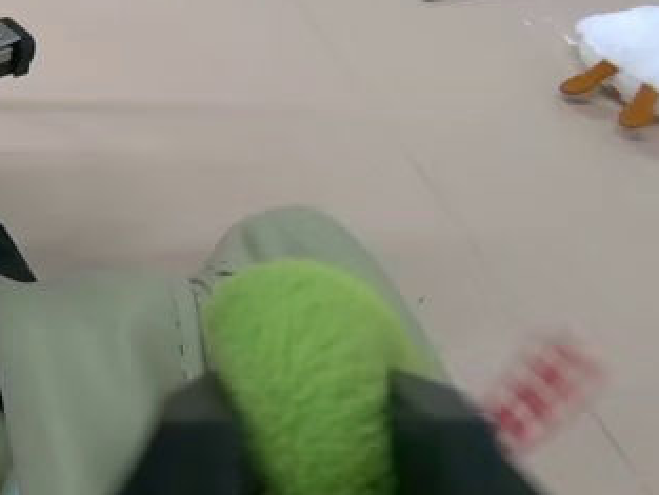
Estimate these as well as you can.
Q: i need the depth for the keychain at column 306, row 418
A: 80 mm.
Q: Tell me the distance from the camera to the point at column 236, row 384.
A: Maybe 85 mm.
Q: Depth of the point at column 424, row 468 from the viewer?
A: It's 74 mm away.
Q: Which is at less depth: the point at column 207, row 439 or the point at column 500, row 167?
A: the point at column 207, row 439
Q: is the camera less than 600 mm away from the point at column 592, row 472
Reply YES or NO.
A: YES.
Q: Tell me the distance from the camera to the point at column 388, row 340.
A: Roughly 91 mm from the viewpoint.
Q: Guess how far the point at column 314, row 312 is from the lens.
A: 90 mm, roughly.
